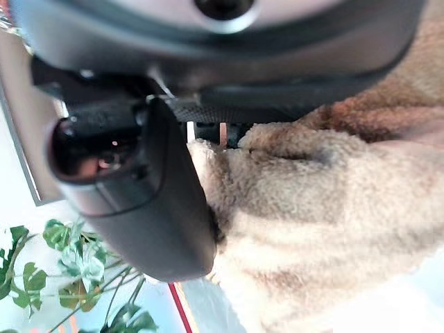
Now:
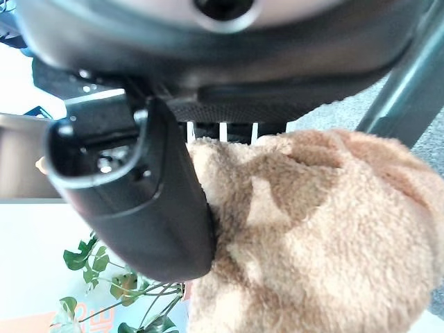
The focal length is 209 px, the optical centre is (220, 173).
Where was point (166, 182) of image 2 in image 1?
on the gripper
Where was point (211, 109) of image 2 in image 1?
on the gripper
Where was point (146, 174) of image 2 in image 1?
moved
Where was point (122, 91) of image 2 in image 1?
moved
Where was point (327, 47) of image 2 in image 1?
on the gripper
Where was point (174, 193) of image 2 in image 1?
on the gripper
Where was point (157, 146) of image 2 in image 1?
on the gripper
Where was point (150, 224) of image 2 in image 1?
on the gripper
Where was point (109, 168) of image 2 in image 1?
moved
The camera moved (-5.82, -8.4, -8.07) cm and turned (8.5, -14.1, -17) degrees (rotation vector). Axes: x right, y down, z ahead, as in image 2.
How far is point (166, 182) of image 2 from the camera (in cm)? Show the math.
In image 1: it moves with the camera, so can't triangulate
Depth ≈ 6.0 cm
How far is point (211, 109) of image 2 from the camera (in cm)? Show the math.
In image 1: it moves with the camera, so can't triangulate
Depth ≈ 7.4 cm
